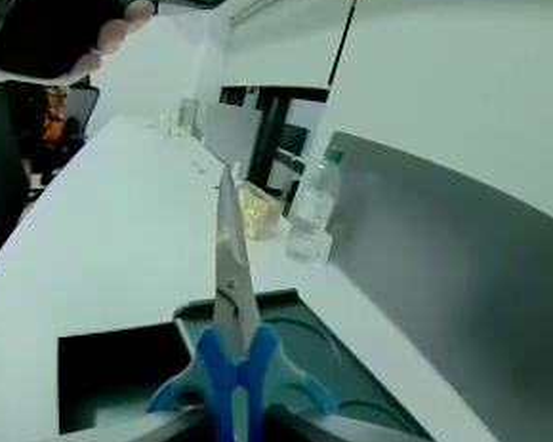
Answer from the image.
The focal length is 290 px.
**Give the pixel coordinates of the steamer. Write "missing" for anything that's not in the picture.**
missing

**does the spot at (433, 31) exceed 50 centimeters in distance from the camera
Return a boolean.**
true

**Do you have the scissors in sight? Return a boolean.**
true

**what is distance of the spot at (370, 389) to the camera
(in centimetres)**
about 21.2 centimeters

